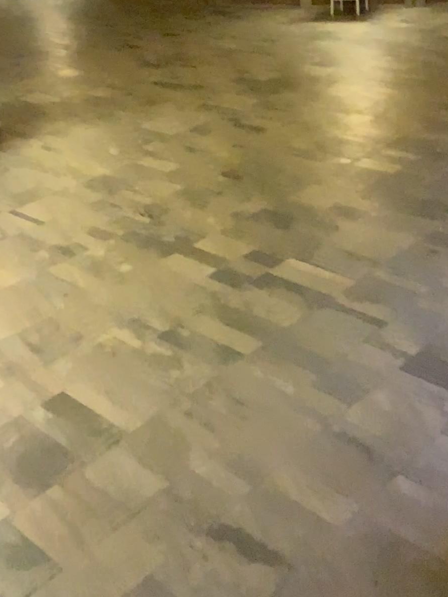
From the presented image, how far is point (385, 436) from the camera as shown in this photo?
393 cm

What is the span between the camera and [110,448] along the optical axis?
410 centimetres

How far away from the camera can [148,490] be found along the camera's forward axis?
12.5 ft

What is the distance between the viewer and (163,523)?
363 cm

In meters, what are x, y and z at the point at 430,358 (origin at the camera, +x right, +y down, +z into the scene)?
(1.16, 0.33, 4.47)

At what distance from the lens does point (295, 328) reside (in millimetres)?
4925

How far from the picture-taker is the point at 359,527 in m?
3.47

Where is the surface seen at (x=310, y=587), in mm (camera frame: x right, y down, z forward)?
(339, 1125, 3212)

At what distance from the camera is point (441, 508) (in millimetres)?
3509

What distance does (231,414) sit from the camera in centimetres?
423

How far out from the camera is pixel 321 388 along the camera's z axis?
434 cm
